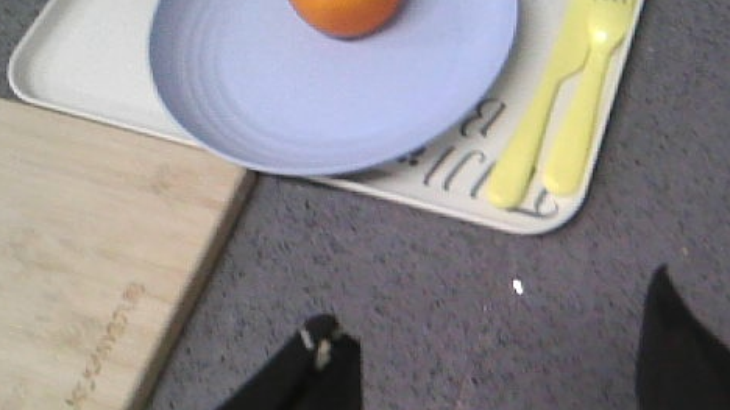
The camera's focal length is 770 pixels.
Turn this picture through a half turn: is the wooden cutting board located at (106, 220) then on the right or left of it? Format: JSON
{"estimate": "right"}
Hit the wooden cutting board located at (106, 220) sideways toward the nearest side edge of the frame. Which way is that, right or left? Format: JSON
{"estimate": "left"}
